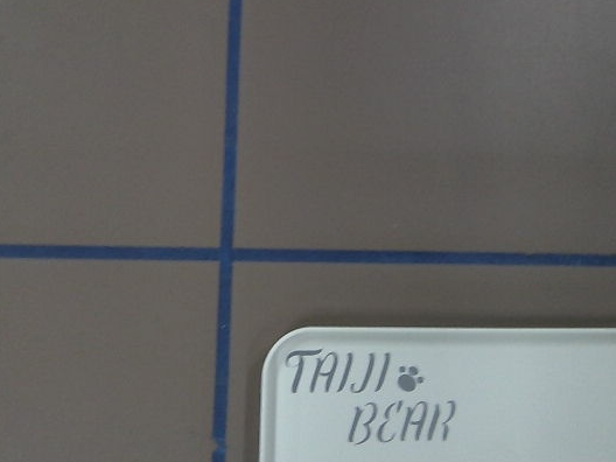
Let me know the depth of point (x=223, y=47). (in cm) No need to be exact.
42 cm or so.
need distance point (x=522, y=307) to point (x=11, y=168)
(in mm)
396 mm
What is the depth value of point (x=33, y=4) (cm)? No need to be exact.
Somewhere near 40 cm.
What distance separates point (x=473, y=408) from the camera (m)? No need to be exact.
Close to 0.41 m.
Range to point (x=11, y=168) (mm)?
Point (x=11, y=168) sits about 387 mm away.
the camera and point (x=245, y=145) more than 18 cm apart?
Yes.
